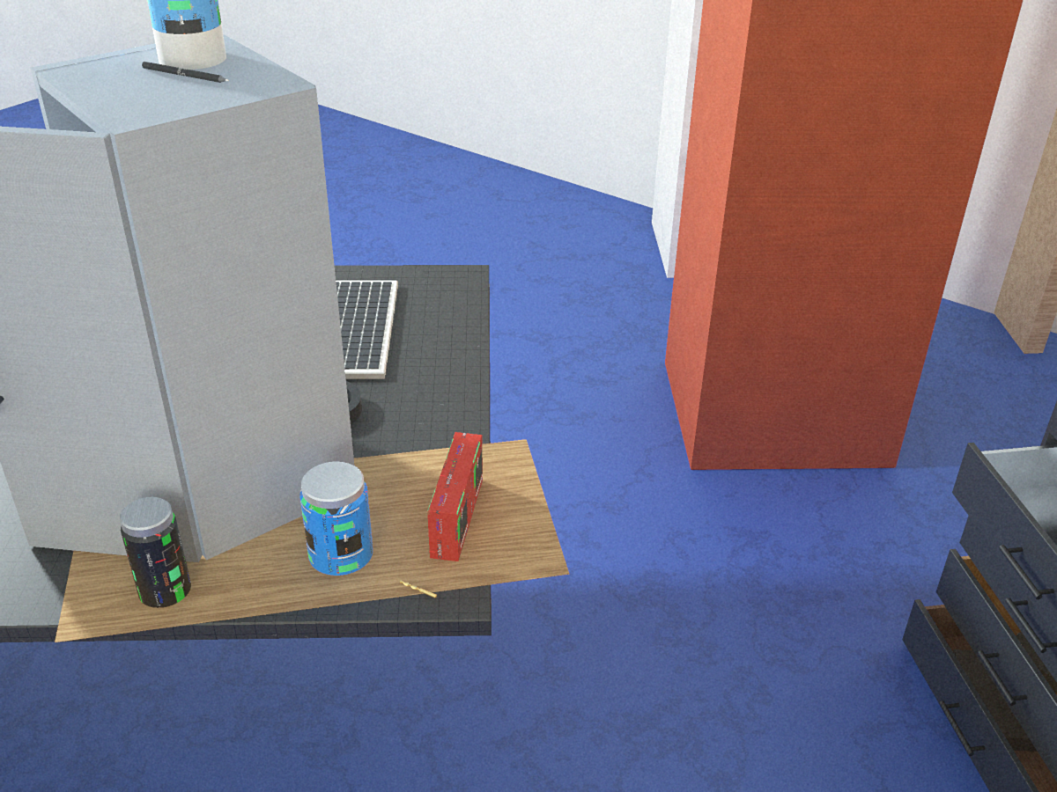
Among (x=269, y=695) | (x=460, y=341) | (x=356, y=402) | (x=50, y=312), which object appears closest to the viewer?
(x=50, y=312)

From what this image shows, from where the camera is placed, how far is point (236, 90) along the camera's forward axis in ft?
3.857

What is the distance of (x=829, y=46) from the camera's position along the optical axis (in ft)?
6.884

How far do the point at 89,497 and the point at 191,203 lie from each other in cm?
42.9

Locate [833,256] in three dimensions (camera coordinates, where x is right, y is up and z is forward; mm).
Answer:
(668, 306, 2368)

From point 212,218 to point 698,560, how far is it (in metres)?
1.570

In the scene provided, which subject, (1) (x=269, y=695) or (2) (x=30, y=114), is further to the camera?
(2) (x=30, y=114)

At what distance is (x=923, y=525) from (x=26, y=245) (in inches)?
82.10

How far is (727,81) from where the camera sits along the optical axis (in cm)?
226.4

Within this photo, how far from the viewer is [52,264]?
45.47 inches

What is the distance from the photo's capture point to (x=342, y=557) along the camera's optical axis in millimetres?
1359

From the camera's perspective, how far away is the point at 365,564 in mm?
1390

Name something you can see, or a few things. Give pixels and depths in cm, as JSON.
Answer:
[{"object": "jar", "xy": [336, 518], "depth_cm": 132.1}, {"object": "keyboard", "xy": [365, 326], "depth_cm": 184.5}]

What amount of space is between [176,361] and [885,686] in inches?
62.15

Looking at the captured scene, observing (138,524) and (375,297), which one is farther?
(375,297)

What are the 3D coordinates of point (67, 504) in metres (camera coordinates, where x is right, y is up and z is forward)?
(-0.581, -0.137, 1.363)

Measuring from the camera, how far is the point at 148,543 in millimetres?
1265

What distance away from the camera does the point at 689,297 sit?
2.711 meters
